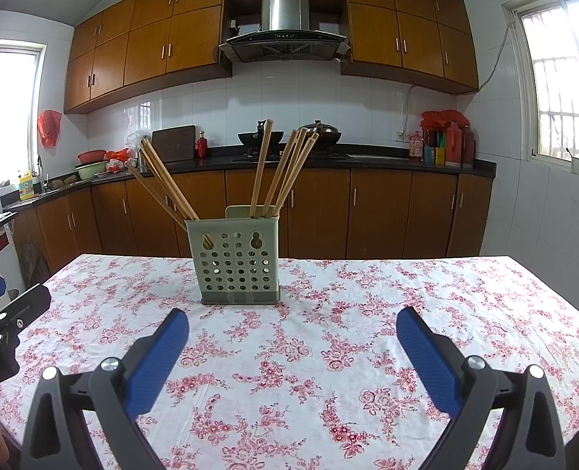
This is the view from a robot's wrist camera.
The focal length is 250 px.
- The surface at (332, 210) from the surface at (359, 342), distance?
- around 4 ft
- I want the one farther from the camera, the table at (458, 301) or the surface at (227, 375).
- the table at (458, 301)
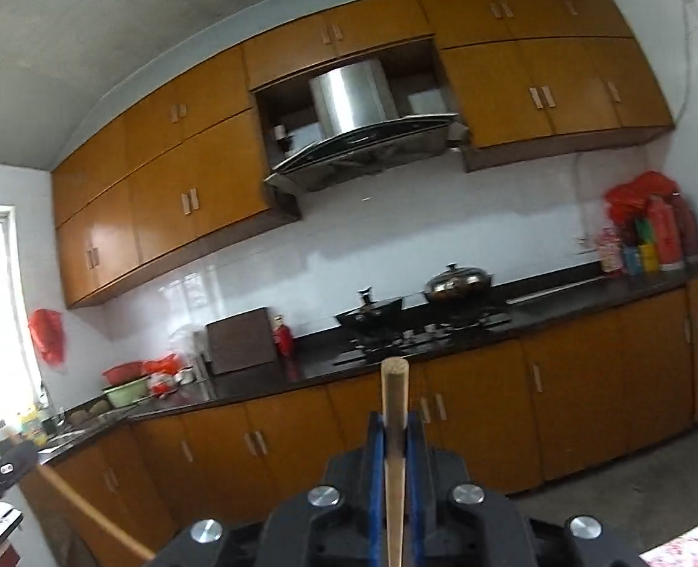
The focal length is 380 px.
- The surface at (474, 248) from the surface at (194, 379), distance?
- around 6 ft
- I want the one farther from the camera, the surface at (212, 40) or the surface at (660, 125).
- the surface at (212, 40)
